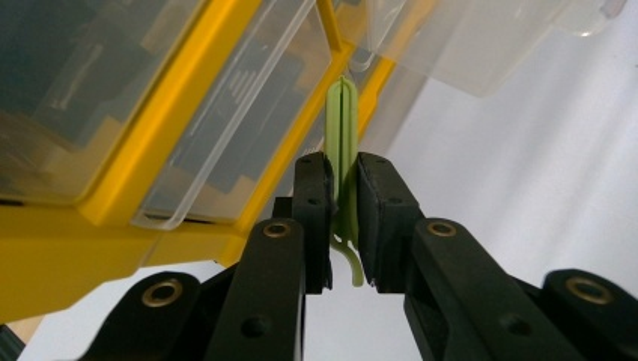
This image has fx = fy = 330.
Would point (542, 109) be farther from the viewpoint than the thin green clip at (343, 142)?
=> yes
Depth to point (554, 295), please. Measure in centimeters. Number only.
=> 5.9
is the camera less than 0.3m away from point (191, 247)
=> yes
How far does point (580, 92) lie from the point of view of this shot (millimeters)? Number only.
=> 271
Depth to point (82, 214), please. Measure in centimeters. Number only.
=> 9.8
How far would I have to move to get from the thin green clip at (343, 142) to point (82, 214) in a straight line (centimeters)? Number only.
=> 8.2
